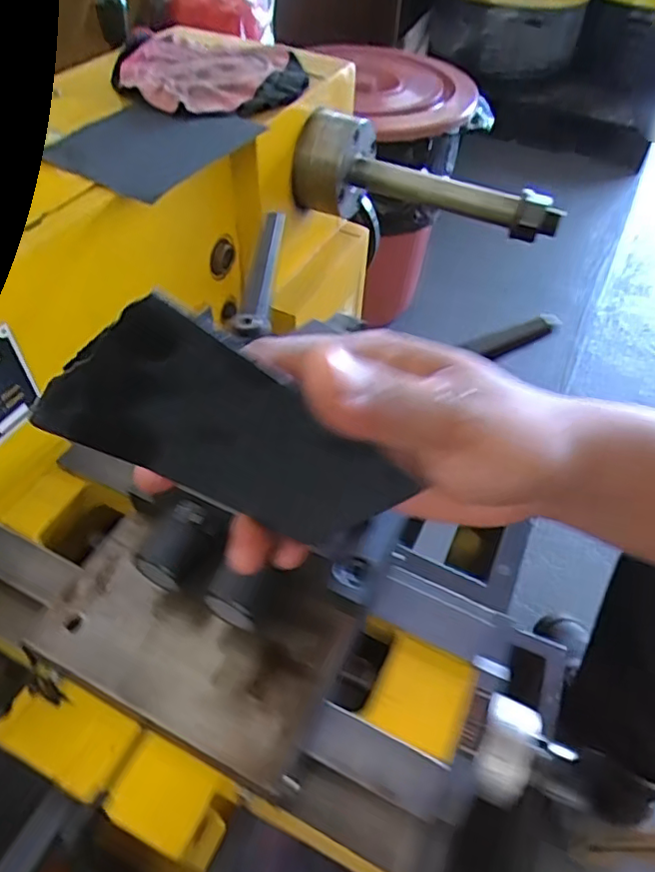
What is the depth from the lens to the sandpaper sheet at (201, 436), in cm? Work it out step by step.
Edge pixels: (81, 349), (356, 526)
Real size across the line of sight ≈ 11.0 cm
Size in pixels = √((356 − 81)² + (526 − 349)²) = 327 px
Focal length ≈ 570 px
Depth = focal length × real size ÷ size in pixels = 570 × 11.0 ÷ 327 = 19.2 cm
